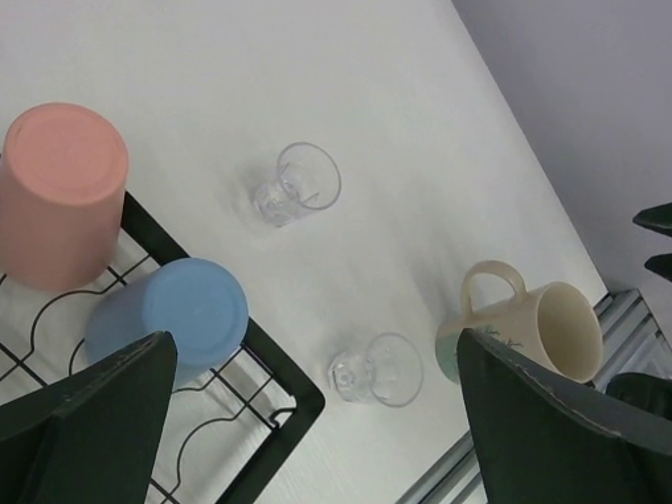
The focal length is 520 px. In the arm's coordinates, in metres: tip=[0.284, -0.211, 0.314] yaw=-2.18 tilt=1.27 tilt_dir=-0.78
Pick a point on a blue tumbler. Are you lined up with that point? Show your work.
Blue tumbler: pixel (191, 299)
Going straight down, the gripper lands at: (135, 421)
Gap right in the image ≈ -0.004 m
Gap up in the image ≈ 0.052 m
Image right, in the arm's axes = (cos(yaw), sin(yaw)) = (cos(-2.18), sin(-2.18)) = (-0.572, -0.820)
Image up, in the arm's axes = (-sin(yaw), cos(yaw)) = (0.820, -0.572)
Move = gap right · image right + gap up · image up = -0.004 · (-0.572, -0.820) + 0.052 · (0.820, -0.572) = (0.045, -0.026) m
New position = tip + move = (0.284, -0.211) + (0.045, -0.026) = (0.329, -0.237) m
Distance to move = √(0.045² + (-0.026)²) = 0.052 m
Lined up (within 0.02 m)? 0.052 ≥ 0.02, so no
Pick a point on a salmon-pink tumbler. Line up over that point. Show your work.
Salmon-pink tumbler: pixel (58, 191)
Going straight down, the gripper lands at: (135, 421)
Gap right in the image ≈ -0.078 m
Gap up in the image ≈ 0.099 m
Image right, in the arm's axes = (cos(yaw), sin(yaw)) = (cos(-2.18), sin(-2.18)) = (-0.572, -0.820)
Image up, in the arm's axes = (-sin(yaw), cos(yaw)) = (0.820, -0.572)
Move = gap right · image right + gap up · image up = -0.078 · (-0.572, -0.820) + 0.099 · (0.820, -0.572) = (0.126, 0.007) m
New position = tip + move = (0.284, -0.211) + (0.126, 0.007) = (0.410, -0.204) m
Distance to move = √(0.126² + 0.007²) = 0.126 m
Lined up before the move (within 0.02 m)? 0.126 ≥ 0.02, so no
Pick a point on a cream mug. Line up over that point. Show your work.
Cream mug: pixel (549, 323)
Going straight down, the gripper lands at: (135, 421)
Gap right in the image ≈ 0.362 m
Gap up in the image ≈ 0.100 m
Image right, in the arm's axes = (cos(yaw), sin(yaw)) = (cos(-2.18), sin(-2.18)) = (-0.572, -0.820)
Image up, in the arm's axes = (-sin(yaw), cos(yaw)) = (0.820, -0.572)
Move = gap right · image right + gap up · image up = 0.362 · (-0.572, -0.820) + 0.100 · (0.820, -0.572) = (-0.125, -0.354) m
New position = tip + move = (0.284, -0.211) + (-0.125, -0.354) = (0.159, -0.565) m
Distance to move = √((-0.125)² + (-0.354)²) = 0.375 m
Lined up before the move (within 0.02 m)? 0.375 ≥ 0.02, so no
